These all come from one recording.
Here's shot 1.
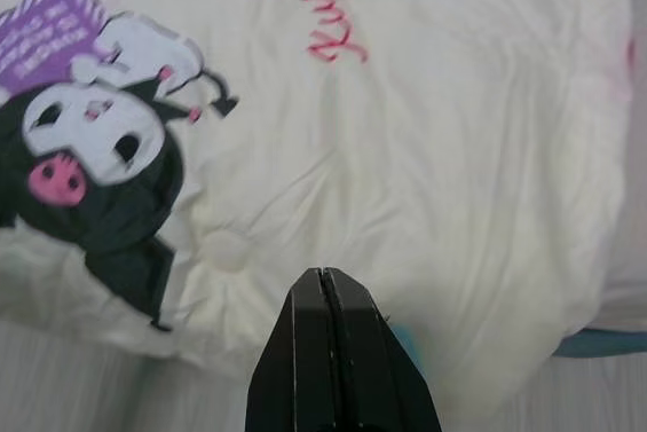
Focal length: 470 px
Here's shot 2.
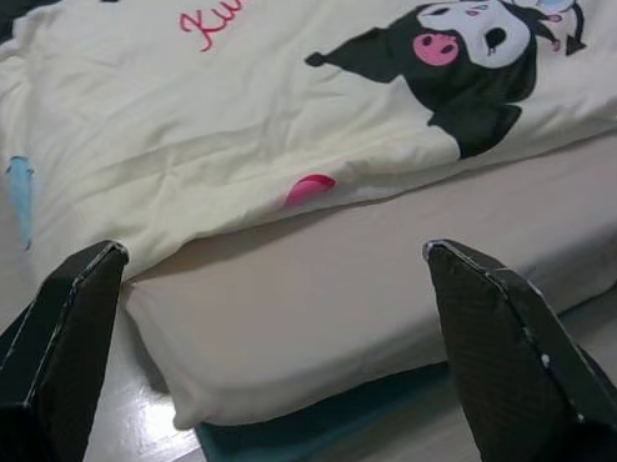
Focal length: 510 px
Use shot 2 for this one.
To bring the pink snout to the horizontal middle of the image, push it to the left.
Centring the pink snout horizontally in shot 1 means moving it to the right.
